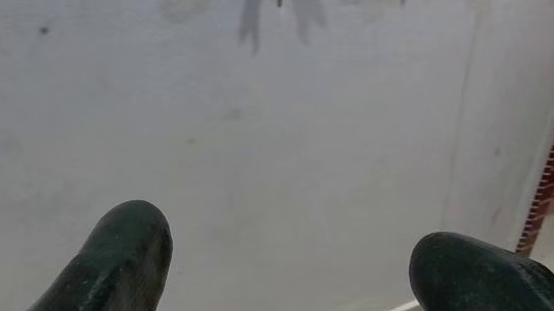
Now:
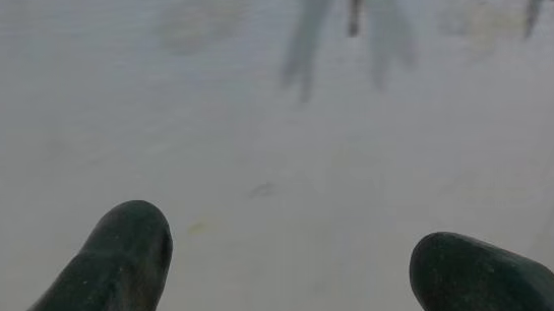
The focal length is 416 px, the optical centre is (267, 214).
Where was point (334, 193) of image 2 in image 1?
[283, 119]
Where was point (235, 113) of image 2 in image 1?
[209, 61]
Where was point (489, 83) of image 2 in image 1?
[383, 37]
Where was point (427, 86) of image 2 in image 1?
[338, 40]
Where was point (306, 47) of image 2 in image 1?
[251, 16]
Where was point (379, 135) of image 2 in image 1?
[309, 76]
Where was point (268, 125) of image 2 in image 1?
[232, 69]
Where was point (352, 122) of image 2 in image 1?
[288, 66]
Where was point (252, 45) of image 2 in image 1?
[216, 16]
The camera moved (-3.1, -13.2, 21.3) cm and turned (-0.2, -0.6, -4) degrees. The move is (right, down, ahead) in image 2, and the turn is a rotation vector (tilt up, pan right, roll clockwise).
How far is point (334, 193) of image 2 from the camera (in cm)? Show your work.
Match in image 1: (283, 119)
Lens distortion: small
Without the rotation = (283, 119) rotated by (0.2, 0.6, 4) degrees = (294, 119)
Disparity in y = 119 - 193 = -74 px
Pixels from centre = 119 - 214 = -95 px
Depth = (focal length * move down - pixels from centre * move ahead) / disparity = (416 * (-13.2) - (-95) * 21.3) / (-74) = (-5491.2 - (-2023.5)) / (-74) = -3467.7 / (-74) = 46.9 cm
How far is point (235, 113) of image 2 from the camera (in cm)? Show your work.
Match in image 1: (209, 61)
Lens distortion: small
Without the rotation = (209, 61) rotated by (0.2, 0.6, 4) degrees = (224, 56)
Disparity in y = 56 - 113 = -57 px
Pixels from centre = 56 - 214 = -158 px
Depth = (focal length * move down - pixels from centre * move ahead) / disparity = (416 * (-13.2) - (-158) * 21.3) / (-57) = (-5491.2 - (-3365.4)) / (-57) = -2125.8 / (-57) = 37.3 cm
